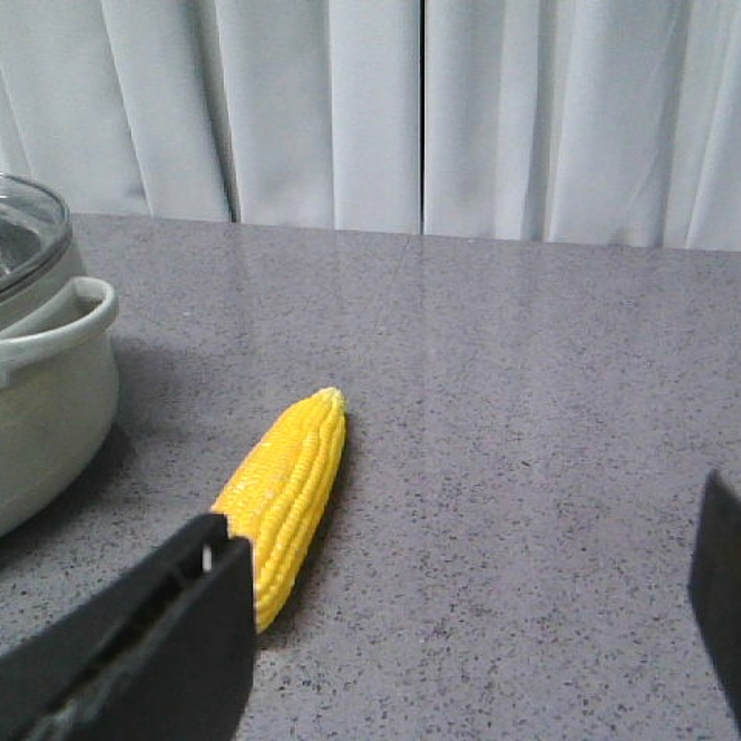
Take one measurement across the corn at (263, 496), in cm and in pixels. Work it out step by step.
True size ≈ 4.9 cm
Endpoints: (227, 482), (318, 518)
Size in the image = √((318 − 227)² + (518 − 482)²) = 98 px
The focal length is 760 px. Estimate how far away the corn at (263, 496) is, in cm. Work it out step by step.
Depth = focal length × true size / size in the image = 760 × 4.9 / 98 = 38.0 cm
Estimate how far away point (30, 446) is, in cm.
37.5
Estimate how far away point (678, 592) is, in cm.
38.4
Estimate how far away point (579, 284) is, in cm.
68.5
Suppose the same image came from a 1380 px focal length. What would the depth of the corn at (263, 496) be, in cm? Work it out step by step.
Depth = focal length × true size / size in the image = 1380 × 4.9 / 98 = 69.0 cm
